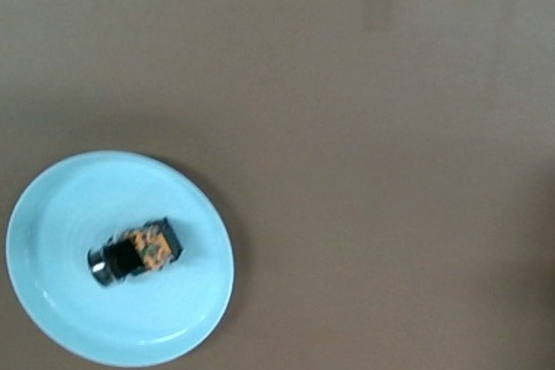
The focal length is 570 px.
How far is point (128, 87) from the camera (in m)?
0.441
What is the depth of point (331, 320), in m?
0.499
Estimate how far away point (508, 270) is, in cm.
48.2
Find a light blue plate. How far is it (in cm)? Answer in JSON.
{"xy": [150, 319], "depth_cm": 49.7}
